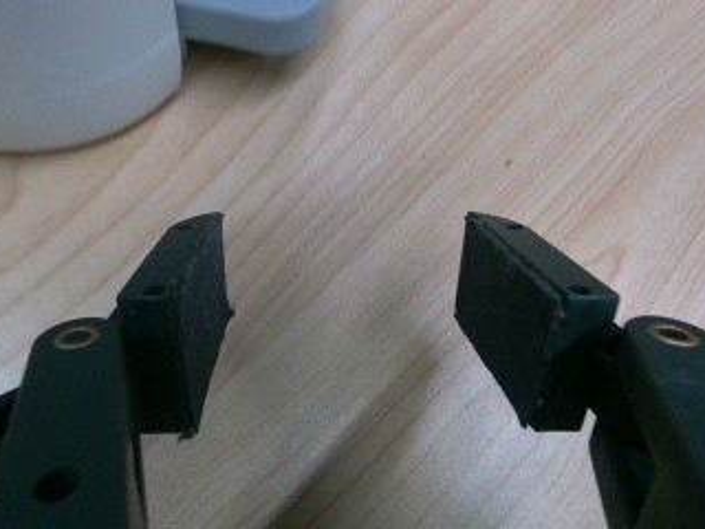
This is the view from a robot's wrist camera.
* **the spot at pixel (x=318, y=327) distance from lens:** 0.115m
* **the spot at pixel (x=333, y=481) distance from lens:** 0.101m
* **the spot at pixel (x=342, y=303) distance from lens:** 0.119m
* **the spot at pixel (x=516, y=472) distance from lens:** 0.108m
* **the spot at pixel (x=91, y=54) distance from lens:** 0.104m
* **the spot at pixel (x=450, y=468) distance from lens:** 0.106m
